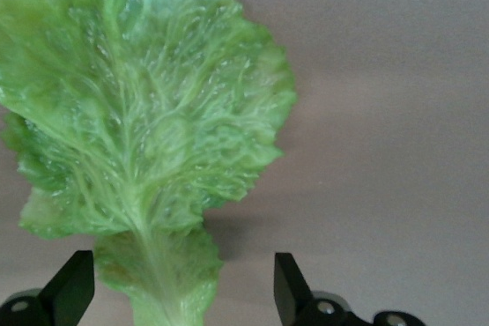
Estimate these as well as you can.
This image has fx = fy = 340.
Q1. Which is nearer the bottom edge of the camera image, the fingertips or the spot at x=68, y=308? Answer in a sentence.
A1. The spot at x=68, y=308 is nearer the bottom of the camera image than the fingertips.

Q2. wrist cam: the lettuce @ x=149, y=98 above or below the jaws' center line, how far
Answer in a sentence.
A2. On the wrist cam picture, the lettuce is away from where the fingers aim, vertically, by 7.9 centimetres up.

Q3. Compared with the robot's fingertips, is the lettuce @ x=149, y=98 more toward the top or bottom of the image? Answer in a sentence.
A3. The lettuce @ x=149, y=98 is closer to the top edge than the robot's fingertips.

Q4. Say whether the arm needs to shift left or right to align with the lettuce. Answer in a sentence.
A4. Horizontally, the lettuce is offset from the gripper to the left.

